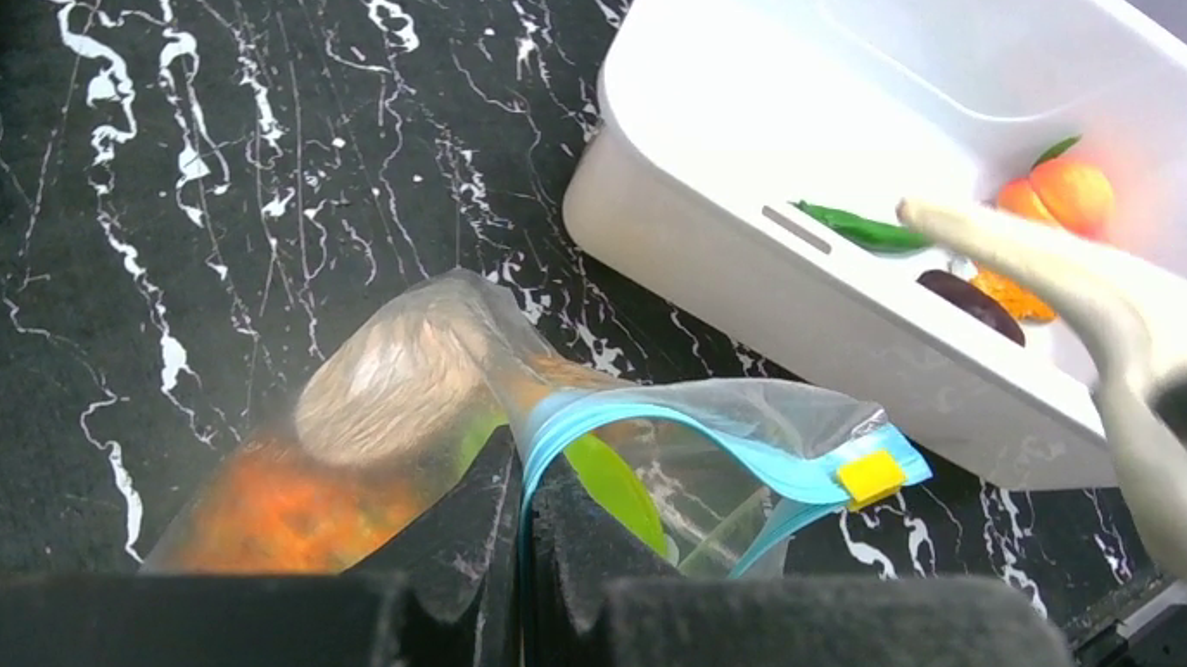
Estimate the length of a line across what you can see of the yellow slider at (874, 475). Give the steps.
True span: about 1.4 cm
Edge pixels: (845, 489), (898, 465)
Span in pixels = sqrt((898 - 845)^2 + (489 - 465)^2) = 58 px
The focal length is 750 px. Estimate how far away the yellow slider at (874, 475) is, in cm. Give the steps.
Depth = focal length * true span / span in pixels = 750 * 1.4 / 58 = 18.1 cm
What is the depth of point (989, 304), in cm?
46.9
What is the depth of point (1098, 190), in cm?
53.6
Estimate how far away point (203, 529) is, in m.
0.335
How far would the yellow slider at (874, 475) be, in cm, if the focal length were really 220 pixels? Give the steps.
Depth = focal length * true span / span in pixels = 220 * 1.4 / 58 = 5.3 cm
